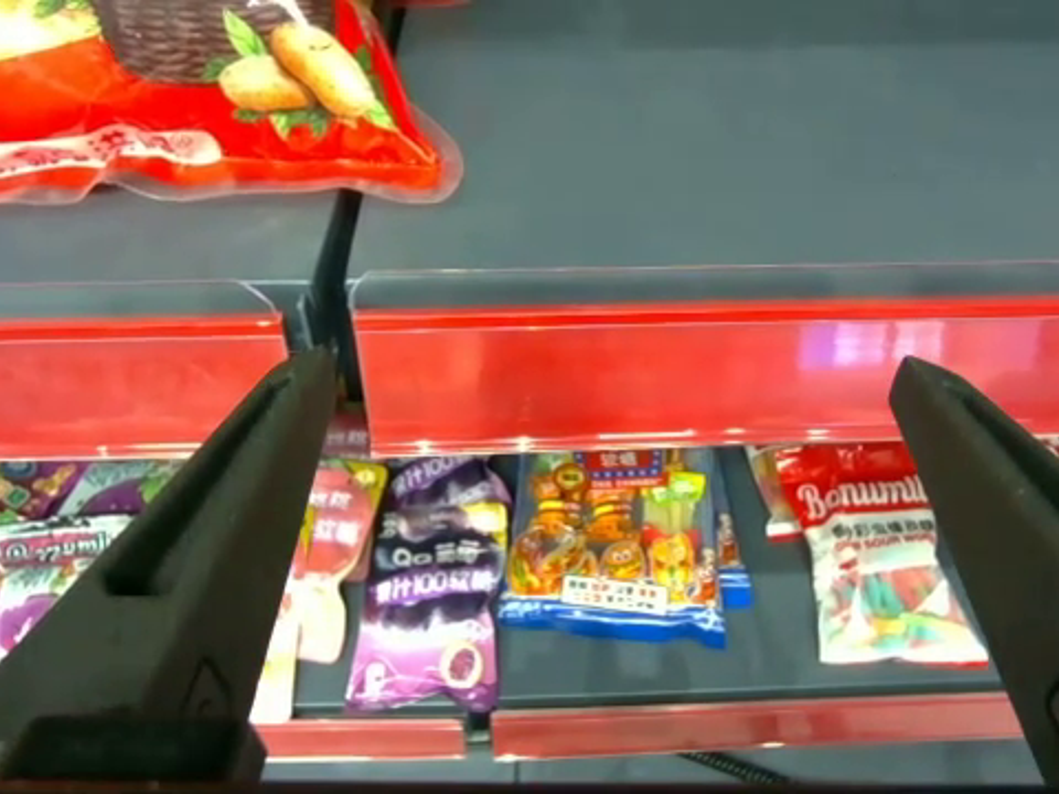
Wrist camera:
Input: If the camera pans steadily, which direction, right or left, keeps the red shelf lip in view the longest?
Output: right
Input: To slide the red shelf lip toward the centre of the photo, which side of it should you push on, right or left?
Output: right
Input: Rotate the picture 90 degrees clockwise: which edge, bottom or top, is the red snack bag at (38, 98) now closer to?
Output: top
